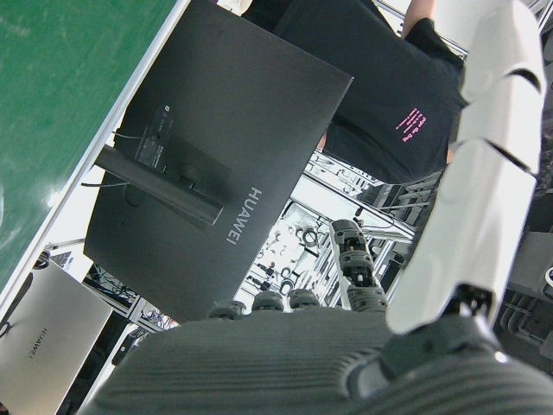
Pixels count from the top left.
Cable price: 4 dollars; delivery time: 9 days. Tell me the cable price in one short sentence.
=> The cable price is 4 dollars.
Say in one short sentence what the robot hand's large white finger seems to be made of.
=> It seems to be made of smooth, hard plastic.
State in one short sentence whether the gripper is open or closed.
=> The gripper is open, with its fingers spread apart.
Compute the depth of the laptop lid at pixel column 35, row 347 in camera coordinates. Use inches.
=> 32.3 inches
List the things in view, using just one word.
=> Monitor
